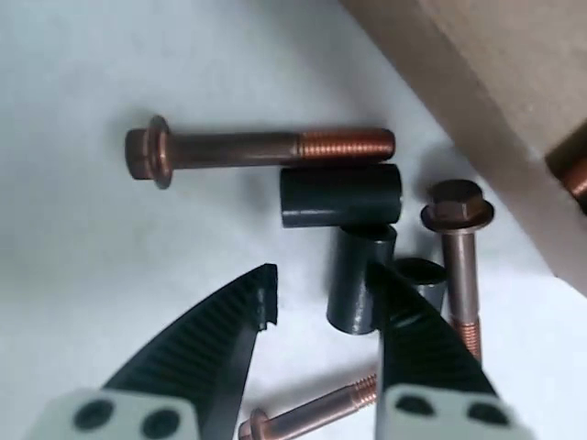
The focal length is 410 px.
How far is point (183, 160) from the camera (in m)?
0.110
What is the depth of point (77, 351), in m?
0.148
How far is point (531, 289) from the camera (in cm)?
13.6
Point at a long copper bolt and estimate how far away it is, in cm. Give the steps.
Position in the image: (256, 151)
Edges: (125, 150), (373, 164)
Apparent span = √((373 - 125)² + (164 - 150)²) = 248 px
True span ≈ 6.6 cm
Distance from the camera = focal length × true span / apparent span = 410 × 6.6 / 248 = 10.9 cm
